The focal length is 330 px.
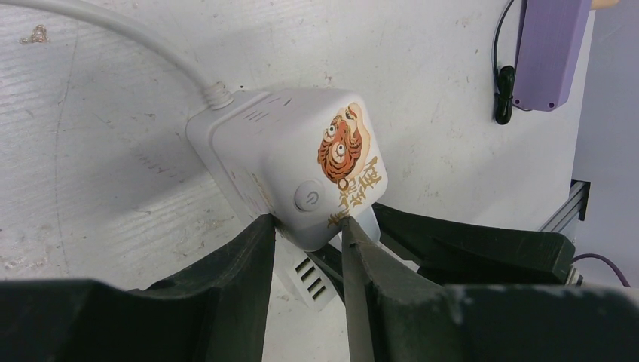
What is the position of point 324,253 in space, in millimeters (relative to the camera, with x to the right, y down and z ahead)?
(4, 39, 188)

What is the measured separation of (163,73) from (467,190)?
0.344m

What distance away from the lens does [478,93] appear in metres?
0.349

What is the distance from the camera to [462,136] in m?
0.352

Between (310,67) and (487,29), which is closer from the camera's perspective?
(310,67)

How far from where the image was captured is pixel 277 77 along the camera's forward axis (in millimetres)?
210

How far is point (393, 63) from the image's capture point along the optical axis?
266mm

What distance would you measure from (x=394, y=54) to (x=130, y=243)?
9.16 inches

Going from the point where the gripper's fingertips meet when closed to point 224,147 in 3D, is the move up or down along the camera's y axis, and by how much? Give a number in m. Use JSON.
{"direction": "up", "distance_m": 0.034}

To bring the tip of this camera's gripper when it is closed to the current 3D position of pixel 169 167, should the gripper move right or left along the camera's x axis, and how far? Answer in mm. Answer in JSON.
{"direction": "left", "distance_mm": 80}

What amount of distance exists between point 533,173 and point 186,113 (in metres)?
0.506

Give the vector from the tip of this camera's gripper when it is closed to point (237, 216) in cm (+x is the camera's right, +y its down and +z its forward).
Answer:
(-4.8, 0.3, 6.5)

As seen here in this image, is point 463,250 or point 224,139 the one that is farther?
point 463,250

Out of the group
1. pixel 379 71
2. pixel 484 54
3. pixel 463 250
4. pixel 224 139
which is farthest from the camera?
pixel 484 54

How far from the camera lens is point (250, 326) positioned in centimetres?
9.8

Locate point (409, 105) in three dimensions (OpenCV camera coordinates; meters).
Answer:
(0.082, -0.071, 0.290)

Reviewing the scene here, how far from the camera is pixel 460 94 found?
13.03 inches

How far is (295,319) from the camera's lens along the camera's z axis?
274 mm

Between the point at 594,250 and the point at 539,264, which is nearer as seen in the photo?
the point at 539,264

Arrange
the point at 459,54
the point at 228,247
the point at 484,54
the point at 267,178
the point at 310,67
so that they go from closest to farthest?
1. the point at 228,247
2. the point at 267,178
3. the point at 310,67
4. the point at 459,54
5. the point at 484,54

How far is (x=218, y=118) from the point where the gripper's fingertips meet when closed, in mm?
69

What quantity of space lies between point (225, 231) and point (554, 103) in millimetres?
375

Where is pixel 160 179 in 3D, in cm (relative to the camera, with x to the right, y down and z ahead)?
(-8.9, -0.3, 18.4)

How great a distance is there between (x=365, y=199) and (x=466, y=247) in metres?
0.064

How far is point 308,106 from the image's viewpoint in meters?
0.133

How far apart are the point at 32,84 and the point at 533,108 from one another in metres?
0.446

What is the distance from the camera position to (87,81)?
0.502 ft
